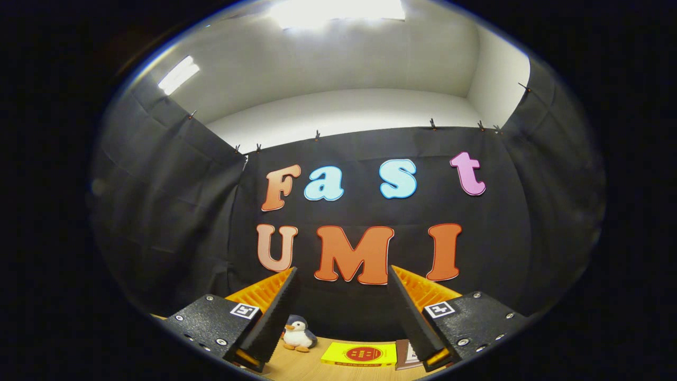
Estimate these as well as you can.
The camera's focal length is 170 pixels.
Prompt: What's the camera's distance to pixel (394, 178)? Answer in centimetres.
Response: Its depth is about 86.7 cm.

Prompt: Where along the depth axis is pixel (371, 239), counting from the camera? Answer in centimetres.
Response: 78.0 cm.

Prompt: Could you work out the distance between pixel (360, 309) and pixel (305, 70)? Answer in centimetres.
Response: Estimated: 298.8 cm.

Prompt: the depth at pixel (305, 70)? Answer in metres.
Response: The depth is 1.777 m.

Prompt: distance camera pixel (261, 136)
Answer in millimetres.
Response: Approximately 2016 mm.

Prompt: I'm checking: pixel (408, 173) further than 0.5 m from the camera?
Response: Yep

